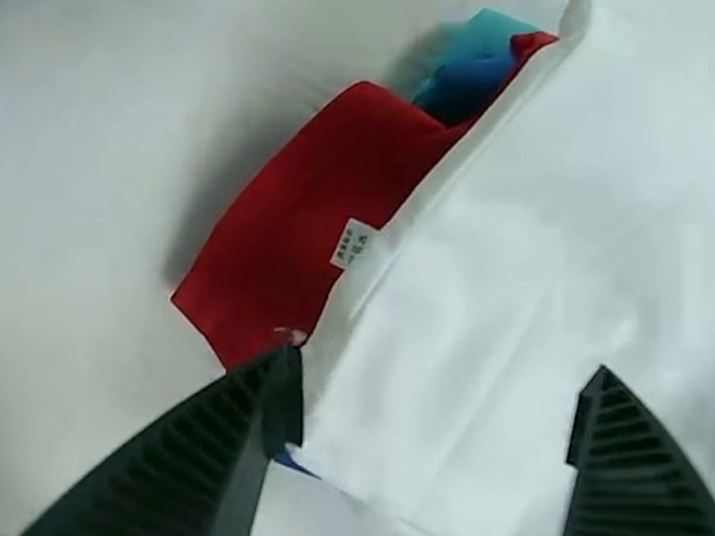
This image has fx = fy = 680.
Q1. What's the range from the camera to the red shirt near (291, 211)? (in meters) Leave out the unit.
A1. 0.212

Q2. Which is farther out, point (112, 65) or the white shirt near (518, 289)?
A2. point (112, 65)

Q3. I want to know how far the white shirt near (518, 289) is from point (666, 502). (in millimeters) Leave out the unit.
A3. 100

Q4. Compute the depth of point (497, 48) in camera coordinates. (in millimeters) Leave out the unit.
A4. 228

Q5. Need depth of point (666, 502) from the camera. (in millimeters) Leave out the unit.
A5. 90

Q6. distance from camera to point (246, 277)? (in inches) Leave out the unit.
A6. 8.5

